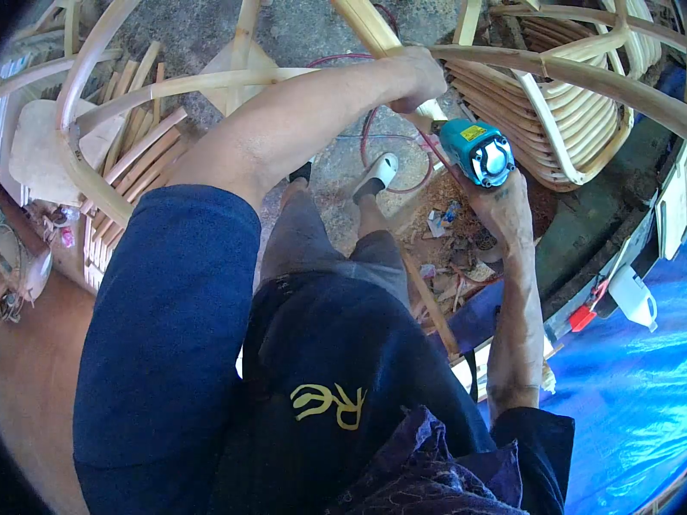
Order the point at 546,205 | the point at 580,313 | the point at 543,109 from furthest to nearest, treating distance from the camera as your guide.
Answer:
the point at 546,205
the point at 580,313
the point at 543,109

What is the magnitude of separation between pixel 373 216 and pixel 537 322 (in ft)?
2.348

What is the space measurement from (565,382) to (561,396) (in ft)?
0.332

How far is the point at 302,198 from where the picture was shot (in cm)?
66.3

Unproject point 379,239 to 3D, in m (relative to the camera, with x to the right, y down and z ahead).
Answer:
(0.114, -0.057, 0.833)

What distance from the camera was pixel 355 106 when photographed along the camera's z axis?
223 millimetres

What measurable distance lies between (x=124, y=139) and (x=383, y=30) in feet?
3.494

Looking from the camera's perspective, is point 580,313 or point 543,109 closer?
point 543,109

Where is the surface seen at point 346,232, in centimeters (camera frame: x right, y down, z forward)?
(1.5, -12.8, 132.3)

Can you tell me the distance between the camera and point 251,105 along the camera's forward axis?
0.175 meters

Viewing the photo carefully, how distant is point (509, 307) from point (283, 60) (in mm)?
1042

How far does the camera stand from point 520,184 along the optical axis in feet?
0.864

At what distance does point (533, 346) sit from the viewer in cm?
26.8

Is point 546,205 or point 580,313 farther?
point 546,205

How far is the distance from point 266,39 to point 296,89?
861mm

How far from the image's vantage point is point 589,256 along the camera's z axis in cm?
60.1

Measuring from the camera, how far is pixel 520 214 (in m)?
0.263

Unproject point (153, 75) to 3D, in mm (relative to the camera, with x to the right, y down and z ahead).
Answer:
(-762, -701, 641)

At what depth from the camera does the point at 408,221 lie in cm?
133.2

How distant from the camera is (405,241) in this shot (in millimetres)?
1412

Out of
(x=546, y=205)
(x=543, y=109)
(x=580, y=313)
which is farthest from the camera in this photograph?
(x=546, y=205)

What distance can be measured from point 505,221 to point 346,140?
886mm
